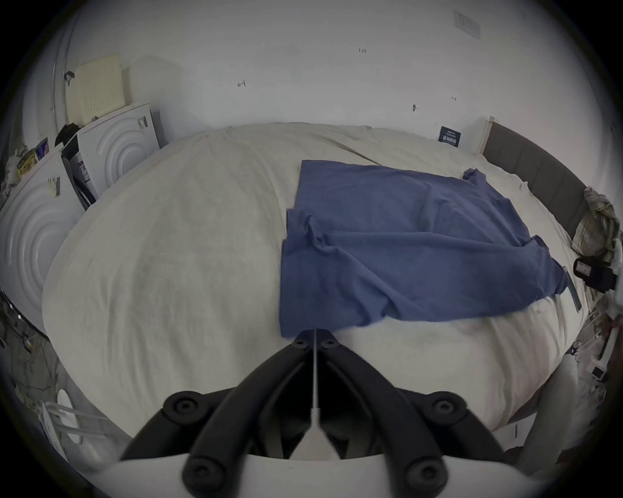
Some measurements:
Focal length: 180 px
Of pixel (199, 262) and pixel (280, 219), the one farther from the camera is pixel (280, 219).
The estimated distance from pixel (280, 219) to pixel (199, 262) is 12.5 centimeters.
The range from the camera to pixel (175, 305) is 16.5 centimeters.
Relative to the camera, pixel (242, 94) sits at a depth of 74.6 centimeters.
